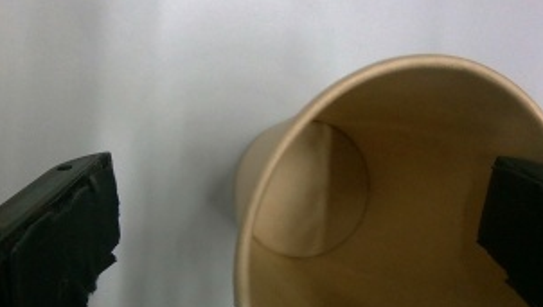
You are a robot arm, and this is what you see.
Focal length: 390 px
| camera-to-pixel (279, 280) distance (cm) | 12 |
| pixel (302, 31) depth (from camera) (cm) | 15 |
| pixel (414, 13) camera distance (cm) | 16 |
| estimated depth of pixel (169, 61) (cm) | 14 |
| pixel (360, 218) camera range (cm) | 16 |
